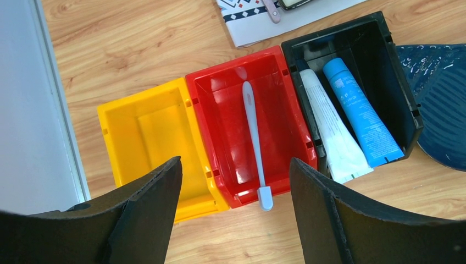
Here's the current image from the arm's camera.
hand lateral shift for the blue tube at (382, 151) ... 0.178 m to the right
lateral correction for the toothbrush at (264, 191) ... right
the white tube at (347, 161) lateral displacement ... 0.136 m to the right
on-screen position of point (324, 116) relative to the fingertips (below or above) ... above
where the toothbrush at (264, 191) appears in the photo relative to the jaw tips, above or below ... below
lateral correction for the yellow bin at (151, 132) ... left
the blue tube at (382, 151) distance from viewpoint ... 0.287 m
